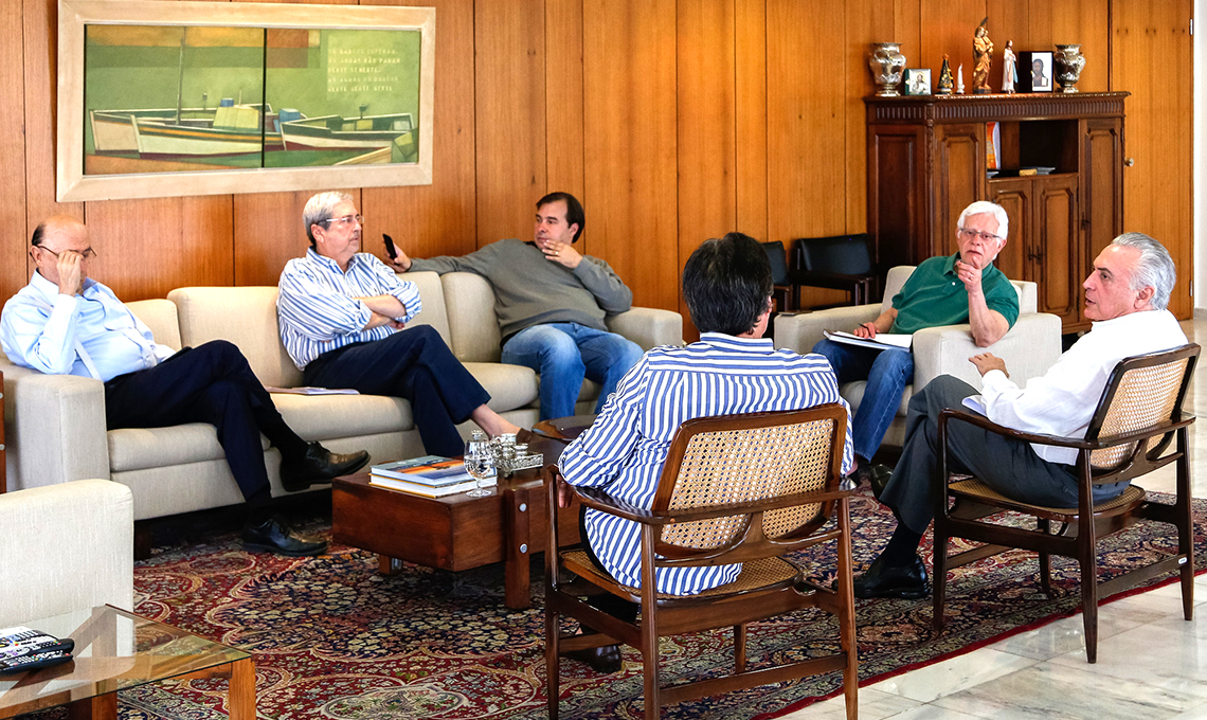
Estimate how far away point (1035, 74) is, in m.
9.078
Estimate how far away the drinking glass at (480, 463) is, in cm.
424.6
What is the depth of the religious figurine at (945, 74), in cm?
848.4
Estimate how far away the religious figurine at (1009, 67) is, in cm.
893.0
